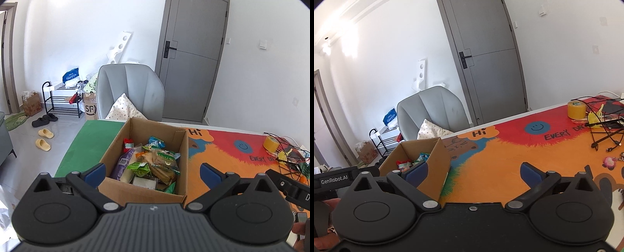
How much distance separates the camera from the cardboard box at pixel column 139, row 191? Roughly is fine.

The range from the camera to the cardboard box at pixel column 139, row 191 is 8 inches.

By how much does the camera's distance to point column 62, row 156 exceed its distance to the spotted cushion at pixel column 124, row 108? Roughly is fine.

The difference in camera distance, point column 62, row 156 minus the spotted cushion at pixel column 124, row 108, is 15 inches.

I want the one farther from the camera, point column 177, row 148 or point column 205, row 42.

Of point column 177, row 148 and point column 205, row 42, the more remote from the camera is point column 205, row 42.

For my depth test, please say which of point column 122, row 72 and point column 253, row 67 is the farther object.

Between point column 122, row 72 and point column 253, row 67, the more distant from the lens is point column 253, row 67.

Hey, which is nearer the camera, point column 91, row 177 or point column 42, row 133?

Of point column 91, row 177 and point column 42, row 133, the shallower in depth is point column 91, row 177.

how far is the spotted cushion at pixel column 124, row 108 from the cardboard box at pixel column 139, row 191 in real life
Roughly is fine.

The distance of the cardboard box at pixel column 139, row 191 from the spotted cushion at pixel column 124, row 108 is about 26 inches.

